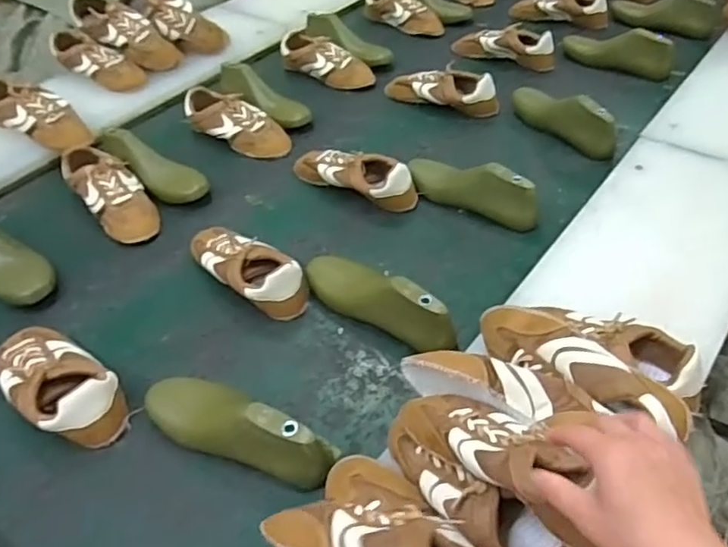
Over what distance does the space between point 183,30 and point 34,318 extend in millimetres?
731

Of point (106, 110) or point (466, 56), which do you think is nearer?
point (106, 110)

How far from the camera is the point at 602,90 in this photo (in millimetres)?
1255

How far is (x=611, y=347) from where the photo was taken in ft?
1.99

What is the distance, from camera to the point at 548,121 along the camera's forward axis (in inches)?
42.42

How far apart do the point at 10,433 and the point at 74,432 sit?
96 mm

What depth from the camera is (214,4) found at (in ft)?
5.21

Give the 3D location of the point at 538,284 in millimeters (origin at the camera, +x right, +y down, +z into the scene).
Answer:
(229, 15, 764)

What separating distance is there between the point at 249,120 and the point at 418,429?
0.76 metres

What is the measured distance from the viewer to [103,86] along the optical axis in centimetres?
126.3

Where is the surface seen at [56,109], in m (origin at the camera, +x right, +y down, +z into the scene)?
(-0.550, -0.296, 1.130)

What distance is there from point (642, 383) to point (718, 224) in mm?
393

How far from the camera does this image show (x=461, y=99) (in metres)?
1.13

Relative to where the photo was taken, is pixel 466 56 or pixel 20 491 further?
pixel 466 56

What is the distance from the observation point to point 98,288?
3.055 feet

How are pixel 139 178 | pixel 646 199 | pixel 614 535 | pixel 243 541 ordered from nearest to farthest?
1. pixel 614 535
2. pixel 243 541
3. pixel 646 199
4. pixel 139 178

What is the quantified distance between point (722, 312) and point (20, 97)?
1.20 meters

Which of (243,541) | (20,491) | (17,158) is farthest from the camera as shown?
(17,158)

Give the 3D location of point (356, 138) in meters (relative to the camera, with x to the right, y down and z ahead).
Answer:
(-0.013, -0.257, 1.137)

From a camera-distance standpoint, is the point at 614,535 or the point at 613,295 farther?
the point at 613,295

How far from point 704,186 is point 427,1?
890 millimetres

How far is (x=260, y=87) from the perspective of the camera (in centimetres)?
118.9

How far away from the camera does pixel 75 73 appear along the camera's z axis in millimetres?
1261
